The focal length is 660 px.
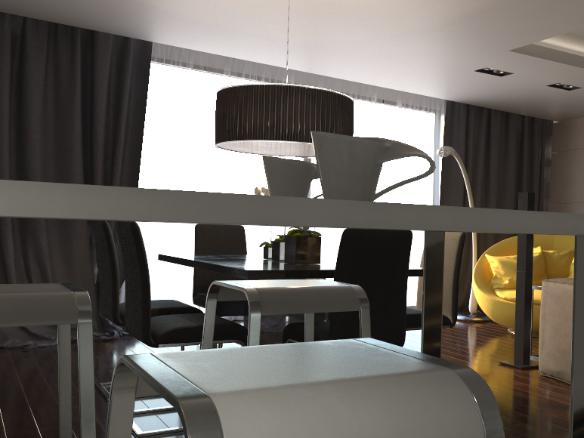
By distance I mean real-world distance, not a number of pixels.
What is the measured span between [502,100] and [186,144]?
356 cm

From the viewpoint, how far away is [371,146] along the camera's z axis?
3.68 ft

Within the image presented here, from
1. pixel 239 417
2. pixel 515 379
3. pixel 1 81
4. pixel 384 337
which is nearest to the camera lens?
pixel 239 417

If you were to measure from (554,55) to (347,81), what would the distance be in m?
2.51

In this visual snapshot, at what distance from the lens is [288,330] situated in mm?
3299

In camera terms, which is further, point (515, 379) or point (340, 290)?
point (515, 379)

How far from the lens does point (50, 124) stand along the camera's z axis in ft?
19.1

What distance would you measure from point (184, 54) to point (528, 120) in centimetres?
453

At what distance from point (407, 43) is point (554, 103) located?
2.87m

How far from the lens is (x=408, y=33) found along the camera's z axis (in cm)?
513

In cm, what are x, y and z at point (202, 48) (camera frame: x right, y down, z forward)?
(-76, -149, 602)

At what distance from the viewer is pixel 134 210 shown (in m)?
0.86

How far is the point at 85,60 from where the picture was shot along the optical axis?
5.99 meters

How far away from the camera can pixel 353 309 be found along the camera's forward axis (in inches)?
70.6

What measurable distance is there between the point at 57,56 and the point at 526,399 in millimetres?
4558

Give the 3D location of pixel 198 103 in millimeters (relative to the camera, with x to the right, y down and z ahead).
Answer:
(-879, -1103, 6593)

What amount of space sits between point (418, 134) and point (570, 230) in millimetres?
6962

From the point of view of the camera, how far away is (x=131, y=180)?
20.2 ft

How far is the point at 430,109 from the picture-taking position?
26.7 ft

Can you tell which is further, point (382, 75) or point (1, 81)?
point (382, 75)

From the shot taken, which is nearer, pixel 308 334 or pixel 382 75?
pixel 308 334

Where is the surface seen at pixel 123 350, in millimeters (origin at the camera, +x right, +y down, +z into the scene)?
(-1239, 985, 5190)

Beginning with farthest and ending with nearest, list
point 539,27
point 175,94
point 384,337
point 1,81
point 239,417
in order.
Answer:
point 175,94, point 1,81, point 539,27, point 384,337, point 239,417
